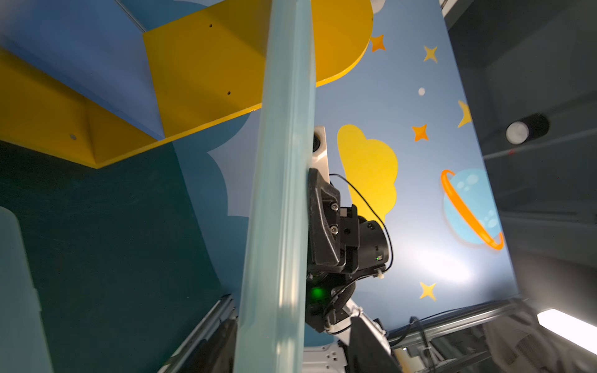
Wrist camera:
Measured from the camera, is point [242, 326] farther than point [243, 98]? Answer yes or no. No
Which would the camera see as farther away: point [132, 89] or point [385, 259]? In this photo, of point [132, 89] and point [385, 259], the more distant one is point [132, 89].
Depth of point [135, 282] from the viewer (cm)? From the lens, point [135, 282] is about 39.2 centimetres away.
